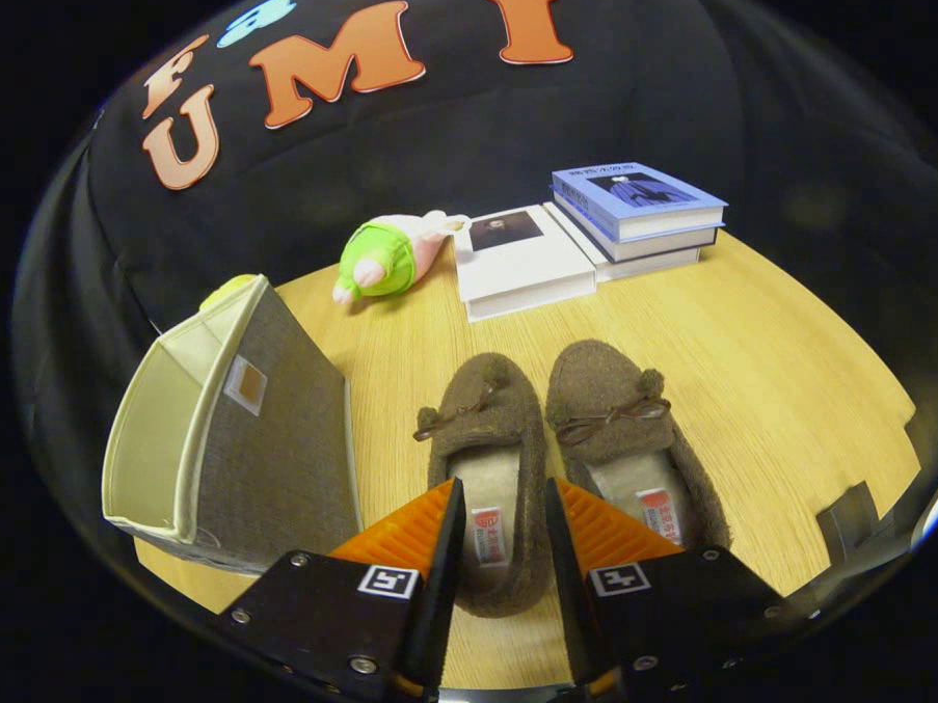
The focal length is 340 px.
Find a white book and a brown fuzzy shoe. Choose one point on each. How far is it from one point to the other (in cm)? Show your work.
White book: pixel (521, 265), depth ≈ 39.9 cm
Brown fuzzy shoe: pixel (627, 455), depth ≈ 17.3 cm
Gap in the image plane ≈ 18.6 cm
Depth gap = 39.9 - 17.3 = 22.6 cm
Straight-line distance = sqrt(gap in the image plane^2 + depth gap^2) = sqrt(18.6^2 + 22.6^2) = 29.3 cm
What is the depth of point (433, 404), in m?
0.30
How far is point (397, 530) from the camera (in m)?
0.09
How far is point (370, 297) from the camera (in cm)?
49.0
